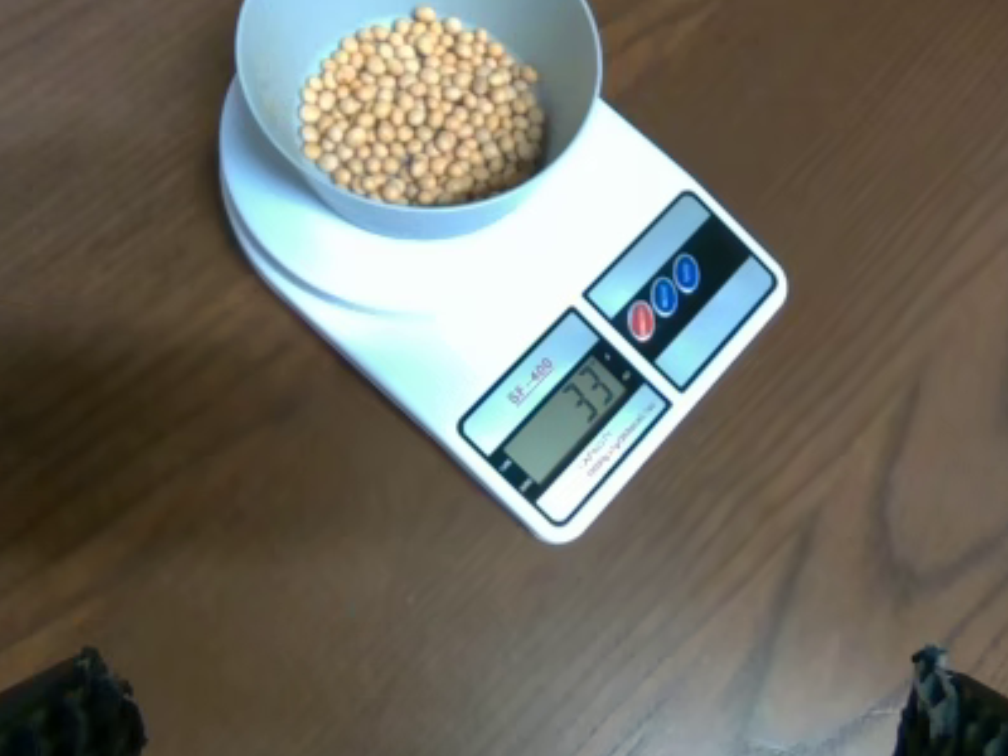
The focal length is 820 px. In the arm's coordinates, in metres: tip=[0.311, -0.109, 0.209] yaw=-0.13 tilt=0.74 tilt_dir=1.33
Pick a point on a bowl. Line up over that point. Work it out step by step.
Bowl: at (553, 39)
Going straight down, the gripper lands at: (457, 678)
Error right in the picture ≈ 0.026 m
Error up in the picture ≈ 0.225 m
Picture right, in the arm's axes = (cos(yaw), sin(yaw)) = (cos(-0.13), sin(-0.13)) = (0.992, -0.130)
Picture up, in the arm's axes = (-sin(yaw), cos(yaw)) = (0.130, 0.992)
Move = error right * picture right + error up * picture up = 0.026 * (0.992, -0.130) + 0.225 * (0.130, 0.992) = (0.055, 0.220) m
New position = tip + move = (0.311, -0.109) + (0.055, 0.220) = (0.366, 0.111) m
Length of the move = sqrt(0.055^2 + 0.220^2) = 0.227 m
Lined up already (within 0.02 m)? 0.227 >= 0.02, so no
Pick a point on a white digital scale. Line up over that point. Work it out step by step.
White digital scale: at (548, 328)
Going straight down, the gripper lands at: (457, 678)
Error right in the picture ≈ 0.030 m
Error up in the picture ≈ 0.131 m
Picture right, in the arm's axes = (cos(yaw), sin(yaw)) = (cos(-0.13), sin(-0.13)) = (0.992, -0.130)
Picture up, in the arm's axes = (-sin(yaw), cos(yaw)) = (0.130, 0.992)
Move = error right * picture right + error up * picture up = 0.030 * (0.992, -0.130) + 0.131 * (0.130, 0.992) = (0.047, 0.126) m
New position = tip + move = (0.311, -0.109) + (0.047, 0.126) = (0.358, 0.017) m
Length of the move = sqrt(0.047^2 + 0.126^2) = 0.134 m
Lined up already (within 0.02 m)? 0.134 >= 0.02, so no
